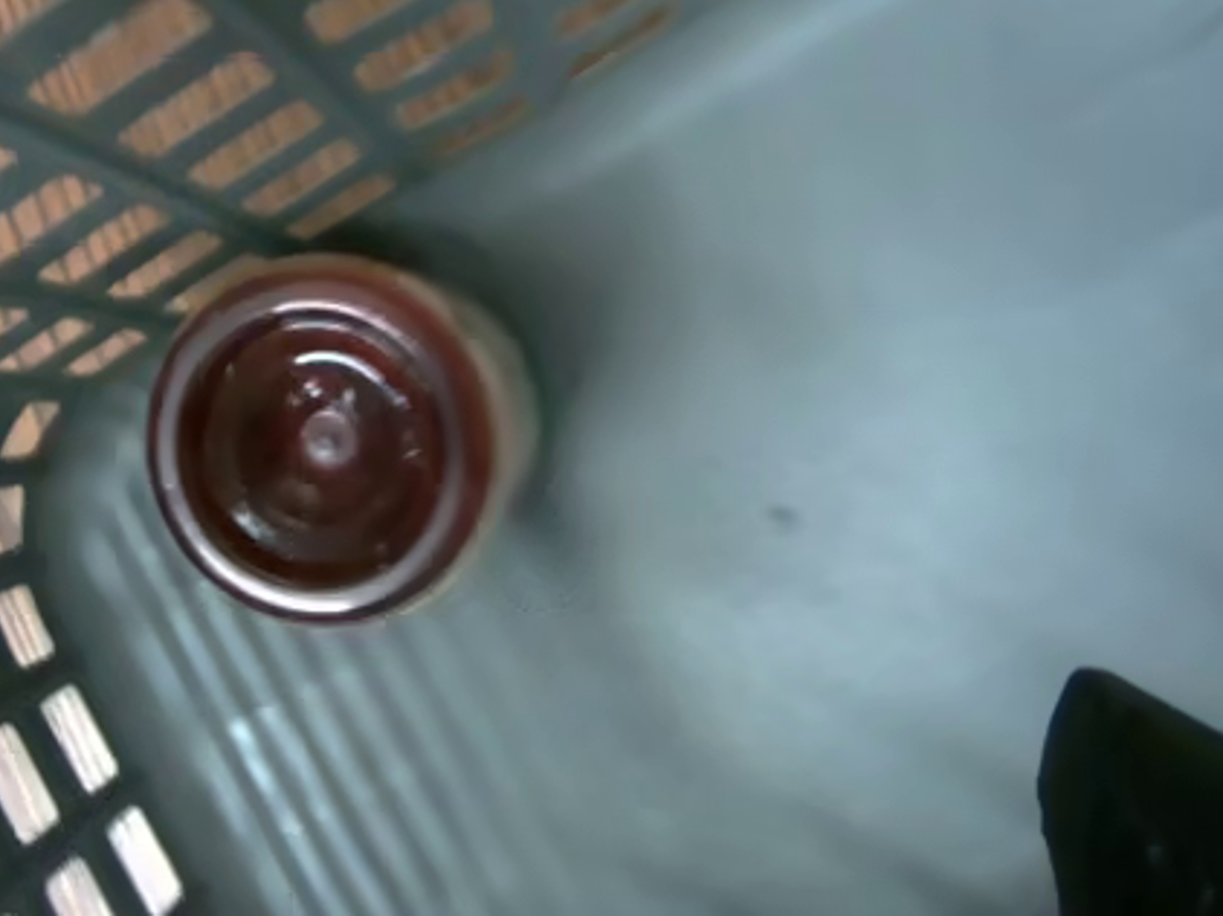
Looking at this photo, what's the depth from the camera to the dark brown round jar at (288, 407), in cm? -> 17.5 centimeters
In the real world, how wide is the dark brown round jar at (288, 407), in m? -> 0.066 meters
